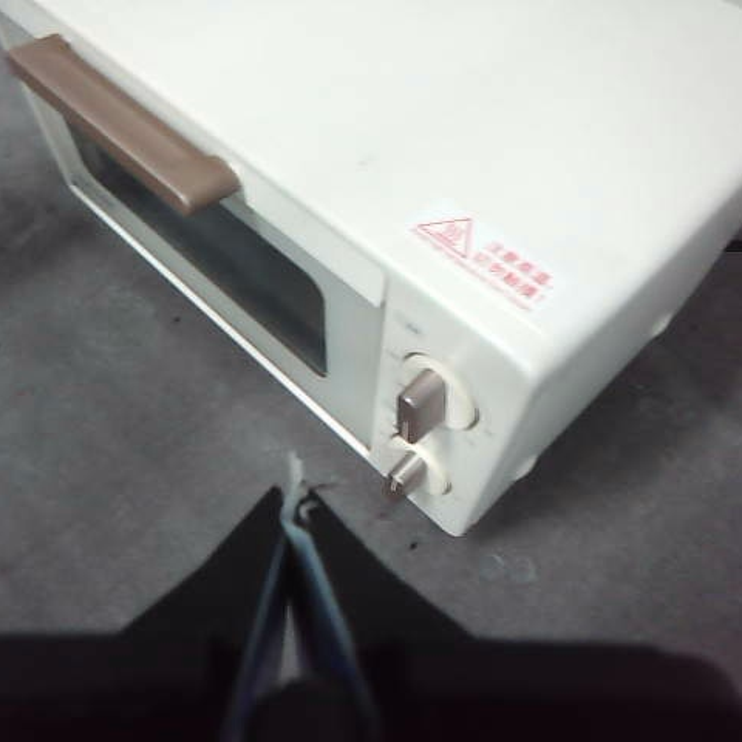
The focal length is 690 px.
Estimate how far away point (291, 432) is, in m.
0.43
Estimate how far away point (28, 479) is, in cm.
42.1
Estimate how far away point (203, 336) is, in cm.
47.0
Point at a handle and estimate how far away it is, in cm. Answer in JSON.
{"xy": [190, 178], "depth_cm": 27.5}
